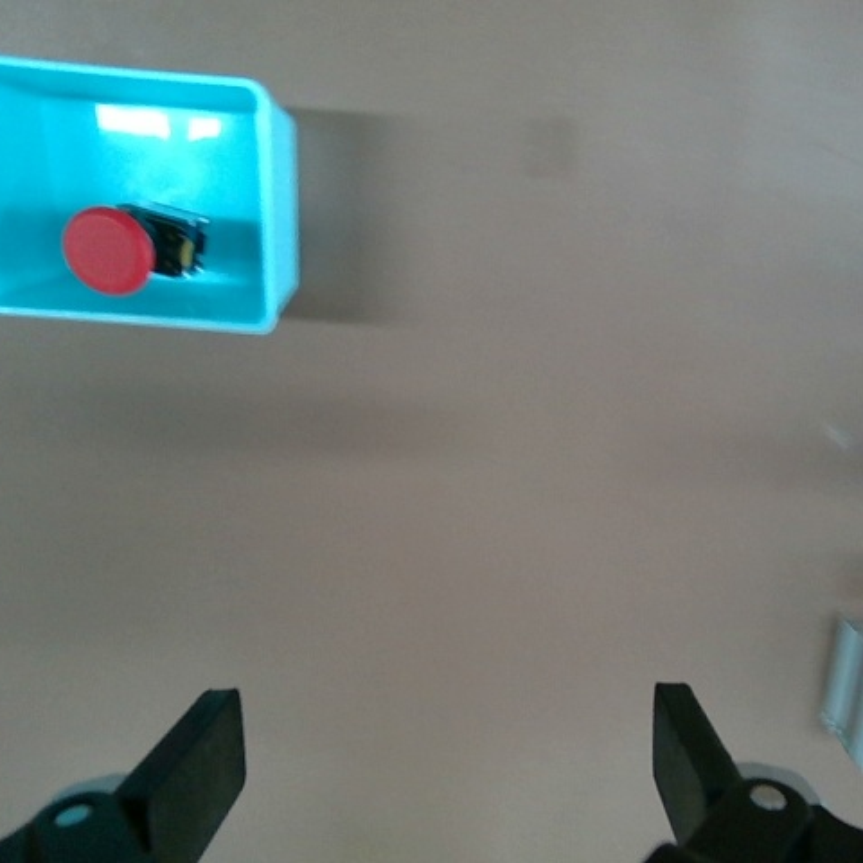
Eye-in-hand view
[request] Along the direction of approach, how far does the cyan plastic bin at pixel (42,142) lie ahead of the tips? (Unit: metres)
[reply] 0.211 m forward.
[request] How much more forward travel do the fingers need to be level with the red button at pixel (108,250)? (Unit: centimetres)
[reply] Close to 15.2 cm.
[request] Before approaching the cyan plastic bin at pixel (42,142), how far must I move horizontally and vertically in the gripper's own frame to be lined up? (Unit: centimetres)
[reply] Shift 22.5 cm to the left and 19.8 cm up.
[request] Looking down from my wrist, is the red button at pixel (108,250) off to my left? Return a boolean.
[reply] true
